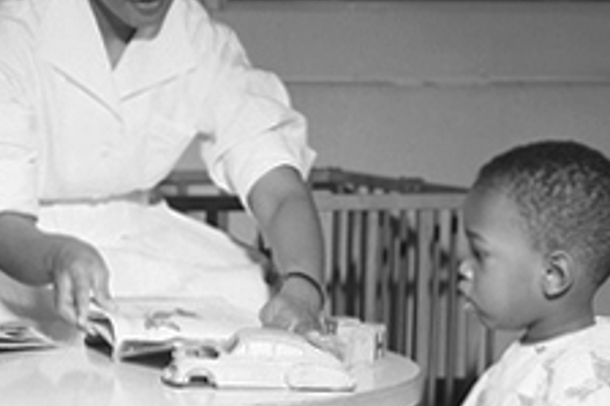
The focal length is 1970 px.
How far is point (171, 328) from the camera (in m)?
2.352
